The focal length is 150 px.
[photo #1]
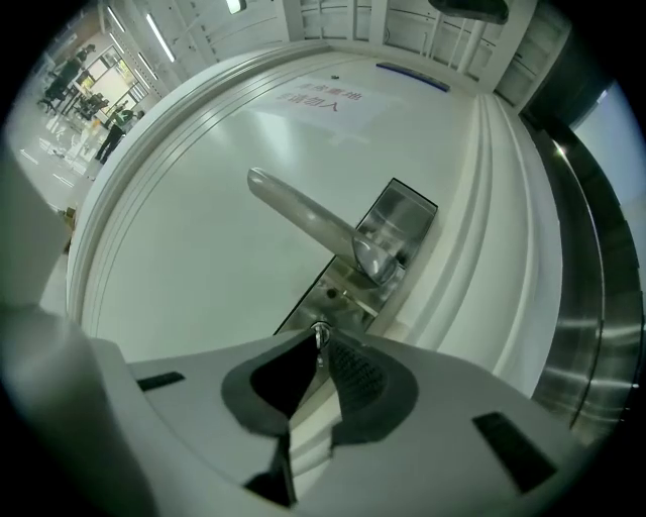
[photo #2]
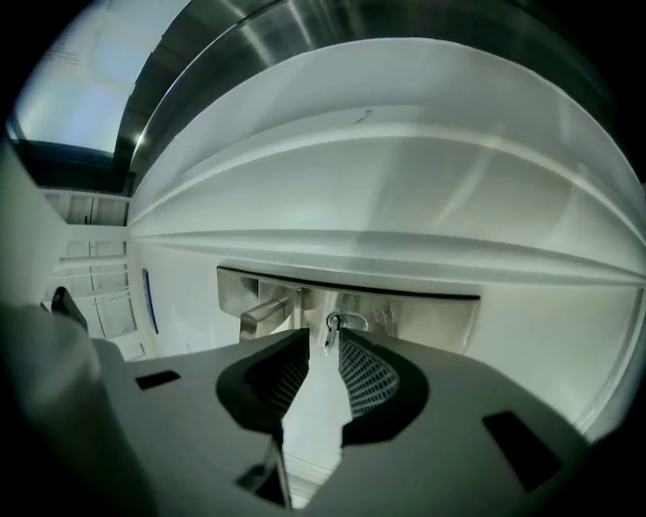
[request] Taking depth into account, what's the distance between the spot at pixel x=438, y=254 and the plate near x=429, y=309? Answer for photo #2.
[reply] 5.5 centimeters
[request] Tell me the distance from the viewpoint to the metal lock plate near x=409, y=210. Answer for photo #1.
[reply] 15.6 centimeters
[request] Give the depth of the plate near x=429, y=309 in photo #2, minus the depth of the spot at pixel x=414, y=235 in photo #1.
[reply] -3.5 centimeters
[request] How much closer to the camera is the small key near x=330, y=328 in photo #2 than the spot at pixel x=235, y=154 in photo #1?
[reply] 6.9 centimeters
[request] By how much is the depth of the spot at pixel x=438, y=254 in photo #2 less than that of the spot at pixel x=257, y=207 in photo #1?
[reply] 9.0 centimeters
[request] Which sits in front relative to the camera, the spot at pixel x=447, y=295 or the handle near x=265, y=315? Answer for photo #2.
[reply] the spot at pixel x=447, y=295
